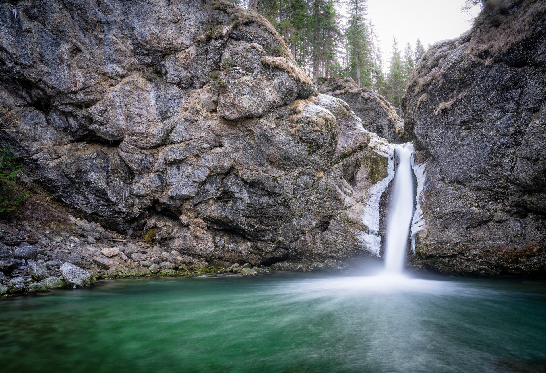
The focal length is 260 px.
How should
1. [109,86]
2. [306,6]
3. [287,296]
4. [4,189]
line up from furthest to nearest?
[306,6]
[109,86]
[4,189]
[287,296]

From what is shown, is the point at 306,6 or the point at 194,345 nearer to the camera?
the point at 194,345

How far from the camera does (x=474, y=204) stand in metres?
10.5

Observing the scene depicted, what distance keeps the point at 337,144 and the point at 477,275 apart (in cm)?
814

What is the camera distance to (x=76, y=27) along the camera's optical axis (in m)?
13.3

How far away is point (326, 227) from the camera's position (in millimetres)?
12836

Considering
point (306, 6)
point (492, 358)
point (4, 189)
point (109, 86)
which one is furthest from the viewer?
point (306, 6)

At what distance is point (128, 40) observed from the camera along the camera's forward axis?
1402cm

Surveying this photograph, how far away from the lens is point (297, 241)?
1320cm

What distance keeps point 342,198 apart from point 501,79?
757 cm

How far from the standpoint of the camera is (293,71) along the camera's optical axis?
45.1 feet

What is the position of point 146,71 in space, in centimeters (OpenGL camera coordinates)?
(-694, 627, -1440)

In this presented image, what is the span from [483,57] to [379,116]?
1254 centimetres

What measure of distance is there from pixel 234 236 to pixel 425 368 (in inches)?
438

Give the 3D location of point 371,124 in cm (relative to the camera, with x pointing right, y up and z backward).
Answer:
(864, 546, -2316)

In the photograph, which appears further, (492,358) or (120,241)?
(120,241)

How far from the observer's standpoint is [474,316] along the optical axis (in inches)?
258

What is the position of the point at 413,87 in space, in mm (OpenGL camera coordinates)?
(7565, 5321, -14141)

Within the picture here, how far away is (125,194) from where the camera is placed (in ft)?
47.5

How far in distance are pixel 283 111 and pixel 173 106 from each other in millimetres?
6027

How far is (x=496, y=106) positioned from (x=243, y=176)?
35.6 feet

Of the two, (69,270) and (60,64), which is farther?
(60,64)

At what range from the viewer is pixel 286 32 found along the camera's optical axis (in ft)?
73.3
